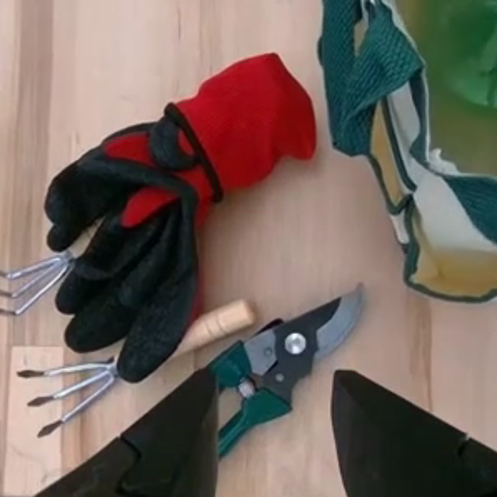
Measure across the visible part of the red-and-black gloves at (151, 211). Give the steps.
Actual size ≈ 20.2 cm
Edges: (64, 336), (263, 54)
Size in pixels = √((263 − 64)² + (336 − 54)²) = 345 px
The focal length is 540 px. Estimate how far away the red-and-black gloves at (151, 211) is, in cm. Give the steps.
Depth = focal length × actual size / size in pixels = 540 × 20.2 / 345 = 31.6 cm
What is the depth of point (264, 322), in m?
0.328
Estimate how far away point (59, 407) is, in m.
0.360
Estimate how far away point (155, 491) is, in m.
0.062
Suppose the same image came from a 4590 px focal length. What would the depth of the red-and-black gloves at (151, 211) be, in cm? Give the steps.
Depth = focal length × actual size / size in pixels = 4590 × 20.2 / 345 = 268.7 cm
